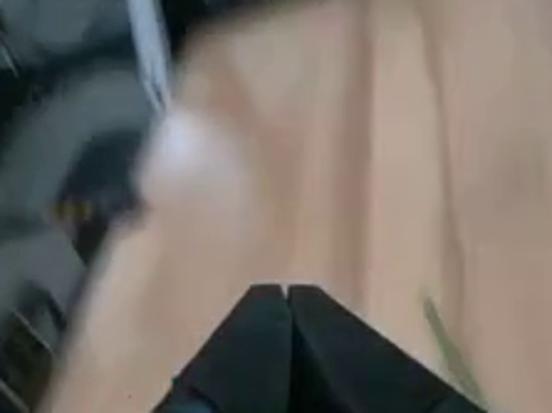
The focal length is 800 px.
Prompt: Report the depth value at point column 147, row 38. Use centimeters. A rough figure will do. Write numbers in words.
Response: Sixty-nine centimetres

Prompt: Please give distance of point column 95, row 340 from point column 147, row 38. Use centimeters. A rough figure will do. Write numbers in words.
Response: Thirty-two centimetres

Prompt: In this picture, how far from the camera is point column 82, row 82 (centimeters)? A rough figure will do. Write numbers in words.
Response: Eighty centimetres

Prompt: Please report the distance between the lens and point column 82, row 349. Use centimeters. A rough figure will do. Write numbers in words.
Response: Forty-six centimetres

